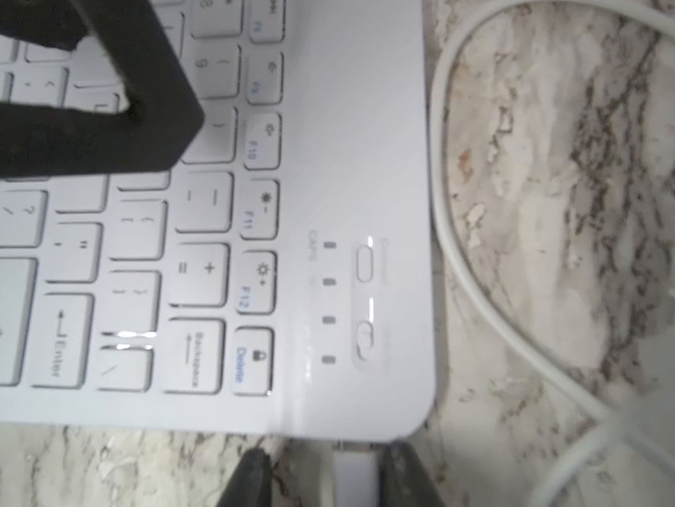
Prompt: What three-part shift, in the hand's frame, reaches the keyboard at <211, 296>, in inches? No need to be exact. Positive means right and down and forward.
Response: (-1, -1, 1)

